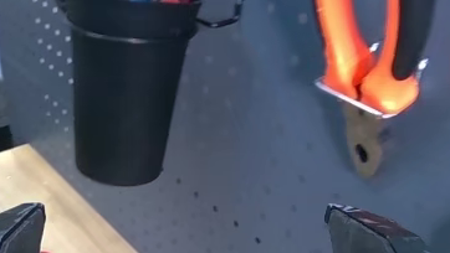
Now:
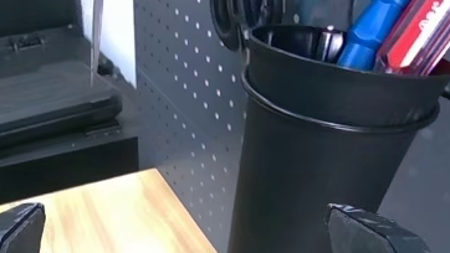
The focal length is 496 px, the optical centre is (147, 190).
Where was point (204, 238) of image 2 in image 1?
[76, 195]
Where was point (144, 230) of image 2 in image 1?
[22, 194]
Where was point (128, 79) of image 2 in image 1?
out of view
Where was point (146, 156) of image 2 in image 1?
[17, 135]
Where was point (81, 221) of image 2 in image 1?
out of view
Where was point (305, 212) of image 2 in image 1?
[119, 110]
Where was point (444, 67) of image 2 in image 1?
out of view
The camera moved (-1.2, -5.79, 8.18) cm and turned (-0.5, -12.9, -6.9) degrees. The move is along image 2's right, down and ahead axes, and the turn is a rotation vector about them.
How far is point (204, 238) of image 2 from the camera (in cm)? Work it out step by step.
In image 1: (76, 195)
Lens distortion: small
Corrected for the turn = (76, 195) rotated by (0.5, 12.9, 6.9) degrees = (188, 189)
Shift in y = 189 - 238 = -49 px
Pixels from centre = 189 - 190 = -1 px
Depth = (focal length * move down - pixels from centre * move ahead) / shift = (496 * (-5.79) - (-1) * 8.18) / (-49) = (-2871.84 - (-8.18)) / (-49) = -2863.66 / (-49) = 58.4 cm
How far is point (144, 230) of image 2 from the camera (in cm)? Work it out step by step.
In image 1: (22, 194)
Lens distortion: small
Corrected for the turn = (22, 194) rotated by (0.5, 12.9, 6.9) degrees = (137, 182)
Shift in y = 182 - 230 = -48 px
Pixels from centre = 182 - 190 = -8 px
Depth = (focal length * move down - pixels from centre * move ahead) / shift = (496 * (-5.79) - (-8) * 8.18) / (-48) = (-2871.84 - (-65.44)) / (-48) = -2806.4 / (-48) = 58.5 cm
